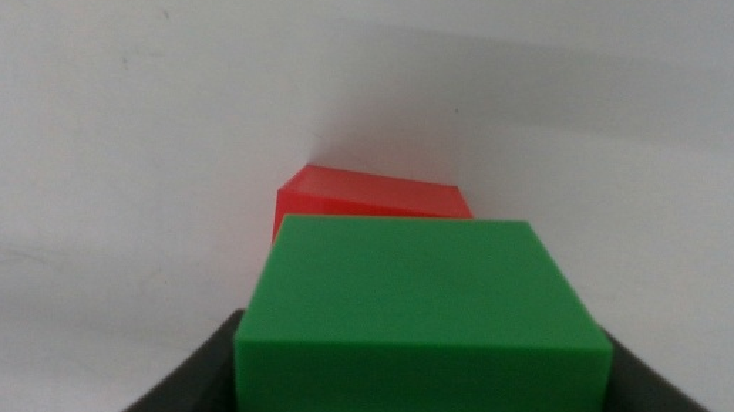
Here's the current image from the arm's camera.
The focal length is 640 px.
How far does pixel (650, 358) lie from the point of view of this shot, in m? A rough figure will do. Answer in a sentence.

Pixel (650, 358) is at a depth of 0.21 m.

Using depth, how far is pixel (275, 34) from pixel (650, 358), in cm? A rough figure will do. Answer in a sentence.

The segment joining pixel (275, 34) and pixel (650, 358) has a length of 16 cm.

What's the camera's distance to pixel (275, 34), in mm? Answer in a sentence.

In camera coordinates, pixel (275, 34) has a depth of 198 mm.

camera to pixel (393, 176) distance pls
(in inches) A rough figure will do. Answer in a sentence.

Pixel (393, 176) lies at roughly 8 in from the camera.

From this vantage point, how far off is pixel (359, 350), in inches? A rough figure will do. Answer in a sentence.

From the lens, pixel (359, 350) is about 4 in away.

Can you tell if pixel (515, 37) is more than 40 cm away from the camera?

no

